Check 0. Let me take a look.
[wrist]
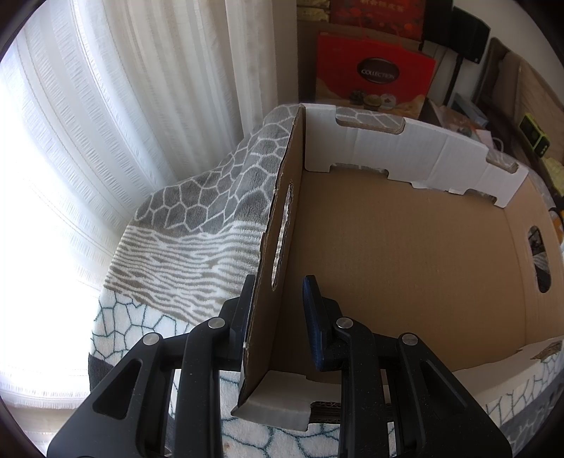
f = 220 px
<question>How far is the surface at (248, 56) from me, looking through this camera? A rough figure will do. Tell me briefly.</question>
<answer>Somewhere near 20 cm.</answer>
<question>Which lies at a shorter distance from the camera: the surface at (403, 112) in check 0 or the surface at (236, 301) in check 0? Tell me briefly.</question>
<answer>The surface at (236, 301) in check 0 sits closer.</answer>
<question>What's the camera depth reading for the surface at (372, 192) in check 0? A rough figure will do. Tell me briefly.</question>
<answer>I'd estimate 17 cm.</answer>
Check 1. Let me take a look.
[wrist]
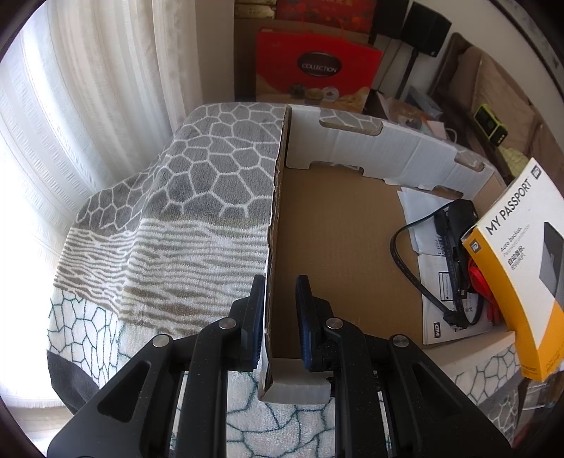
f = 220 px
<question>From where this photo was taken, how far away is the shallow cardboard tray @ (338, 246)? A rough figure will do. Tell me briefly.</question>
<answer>16 cm from the camera.</answer>
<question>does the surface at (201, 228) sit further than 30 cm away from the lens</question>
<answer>No.</answer>
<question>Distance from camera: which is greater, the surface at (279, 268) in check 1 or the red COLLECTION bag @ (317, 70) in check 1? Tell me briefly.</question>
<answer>The red COLLECTION bag @ (317, 70) in check 1 is further.</answer>
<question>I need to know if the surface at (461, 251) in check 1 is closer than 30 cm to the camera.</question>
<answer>Yes.</answer>
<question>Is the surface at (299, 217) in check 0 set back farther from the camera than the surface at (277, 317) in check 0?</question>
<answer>Yes.</answer>
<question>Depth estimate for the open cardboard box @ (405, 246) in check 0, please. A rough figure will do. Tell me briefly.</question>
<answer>About 14 cm.</answer>
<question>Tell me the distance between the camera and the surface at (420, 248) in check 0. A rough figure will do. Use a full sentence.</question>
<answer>The camera is 14 cm from the surface at (420, 248) in check 0.</answer>
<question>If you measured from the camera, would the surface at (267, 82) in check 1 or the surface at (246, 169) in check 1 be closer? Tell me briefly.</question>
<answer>The surface at (246, 169) in check 1 is in front.</answer>
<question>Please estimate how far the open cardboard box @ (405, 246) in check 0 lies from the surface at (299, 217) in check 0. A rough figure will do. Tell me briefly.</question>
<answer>approx 8 cm</answer>
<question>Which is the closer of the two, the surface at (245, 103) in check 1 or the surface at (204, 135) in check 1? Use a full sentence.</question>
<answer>The surface at (204, 135) in check 1 is closer to the camera.</answer>
